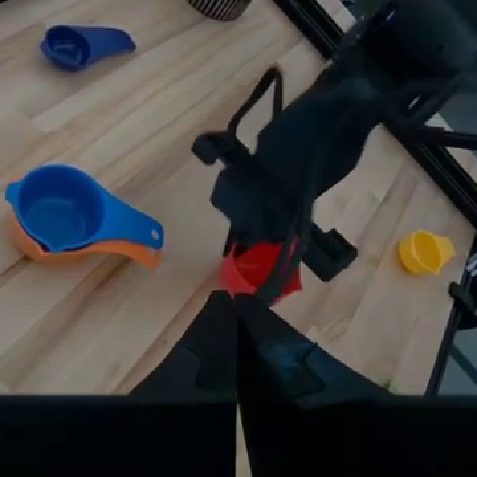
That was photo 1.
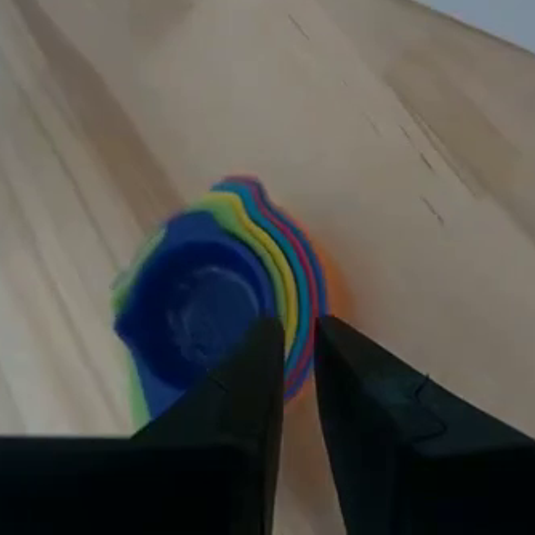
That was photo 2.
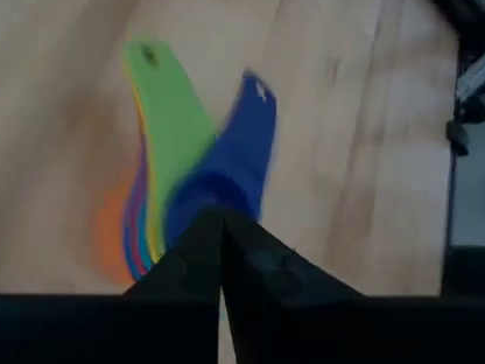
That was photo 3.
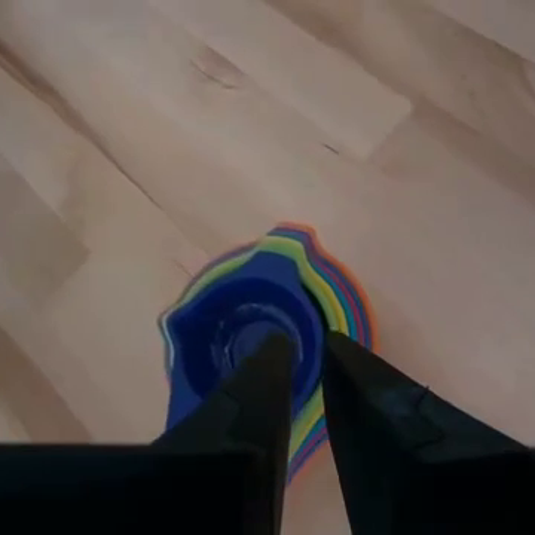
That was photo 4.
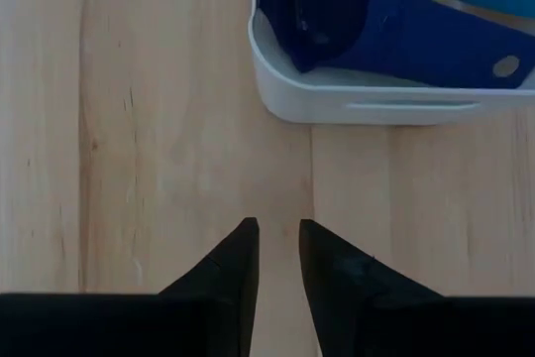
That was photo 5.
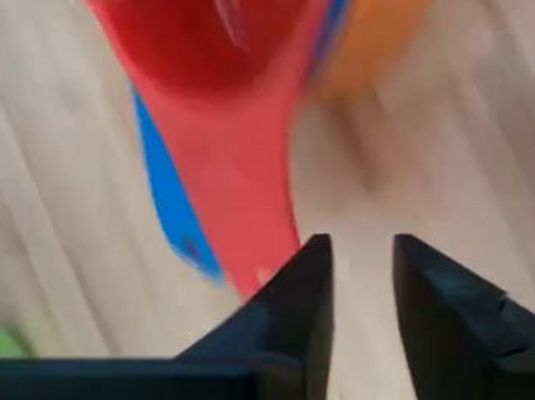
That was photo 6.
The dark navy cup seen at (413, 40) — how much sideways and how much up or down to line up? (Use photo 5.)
The end effector points straight at the dark navy cup seen at (413, 40) after shifting 6.7 centimetres to the right and 6.7 centimetres up.
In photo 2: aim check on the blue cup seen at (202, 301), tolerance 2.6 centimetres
nope
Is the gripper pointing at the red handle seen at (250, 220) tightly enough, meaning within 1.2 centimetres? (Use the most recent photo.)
nope
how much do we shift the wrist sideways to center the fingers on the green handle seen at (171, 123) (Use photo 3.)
For the fingers to line up with the green handle seen at (171, 123), the hand should shift 1.9 centimetres to the left.
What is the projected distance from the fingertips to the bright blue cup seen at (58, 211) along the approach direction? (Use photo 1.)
In the gripper's forward direction, the gap from the tips to the bright blue cup seen at (58, 211) measures 28.1 centimetres.
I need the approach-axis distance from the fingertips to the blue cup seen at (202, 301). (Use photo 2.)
In the gripper's forward direction, the gap from the tips to the blue cup seen at (202, 301) measures 6.6 centimetres.
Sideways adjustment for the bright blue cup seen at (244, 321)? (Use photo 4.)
Compared with the fingertips, the bright blue cup seen at (244, 321) sits off to the side by 2.0 centimetres to the left.
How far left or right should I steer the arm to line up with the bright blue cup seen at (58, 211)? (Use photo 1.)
The arm's lateral step to align the jaws with the bright blue cup seen at (58, 211) is 13.8 centimetres to the left.
